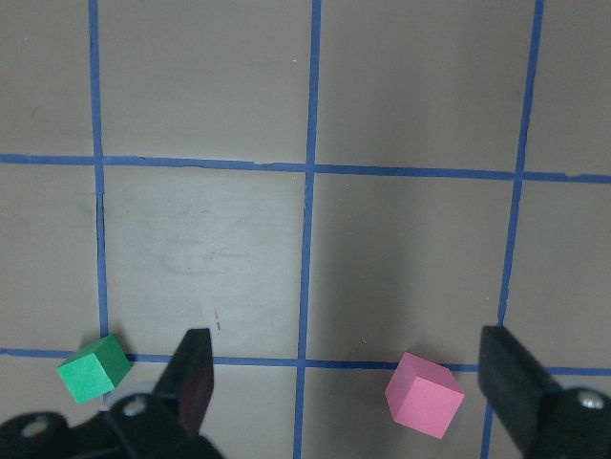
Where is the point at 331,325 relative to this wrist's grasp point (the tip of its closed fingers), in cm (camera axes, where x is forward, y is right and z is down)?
(37.5, 1.1, 7.8)

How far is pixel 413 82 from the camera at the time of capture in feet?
1.61

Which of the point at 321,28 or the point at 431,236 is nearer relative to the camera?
the point at 321,28

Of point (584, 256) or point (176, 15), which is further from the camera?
point (584, 256)

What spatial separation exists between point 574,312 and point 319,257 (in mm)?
314

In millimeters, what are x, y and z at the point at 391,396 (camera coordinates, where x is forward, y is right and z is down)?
(520, 92, 196)

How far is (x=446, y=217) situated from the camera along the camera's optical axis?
20.26 inches

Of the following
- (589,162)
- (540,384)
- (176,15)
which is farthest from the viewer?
(589,162)

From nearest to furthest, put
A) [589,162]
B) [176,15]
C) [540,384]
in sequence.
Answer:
[540,384], [176,15], [589,162]

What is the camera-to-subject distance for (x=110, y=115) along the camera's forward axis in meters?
0.49

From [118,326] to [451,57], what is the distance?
19.28 inches

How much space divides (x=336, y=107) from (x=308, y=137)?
0.146 ft

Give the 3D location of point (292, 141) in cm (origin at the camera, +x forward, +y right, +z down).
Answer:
(49.8, -2.3, -9.7)

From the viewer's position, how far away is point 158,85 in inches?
19.16

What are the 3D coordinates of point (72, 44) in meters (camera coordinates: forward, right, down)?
(0.479, -0.259, -0.198)

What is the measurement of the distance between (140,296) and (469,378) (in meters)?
0.41

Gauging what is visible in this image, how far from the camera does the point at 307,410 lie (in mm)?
551

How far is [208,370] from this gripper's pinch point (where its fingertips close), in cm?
4.9

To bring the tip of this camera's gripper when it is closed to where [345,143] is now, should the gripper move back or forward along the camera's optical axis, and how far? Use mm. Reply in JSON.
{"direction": "forward", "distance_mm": 340}

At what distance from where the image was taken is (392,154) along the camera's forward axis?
502 mm

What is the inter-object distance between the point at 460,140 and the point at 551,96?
0.11 metres

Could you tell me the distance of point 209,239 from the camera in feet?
1.69

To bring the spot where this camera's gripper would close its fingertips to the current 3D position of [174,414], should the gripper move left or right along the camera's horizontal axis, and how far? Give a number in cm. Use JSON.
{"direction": "left", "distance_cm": 4.5}

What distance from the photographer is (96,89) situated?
1.597 ft

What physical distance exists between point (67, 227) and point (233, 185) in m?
0.20

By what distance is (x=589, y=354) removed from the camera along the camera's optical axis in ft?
1.78
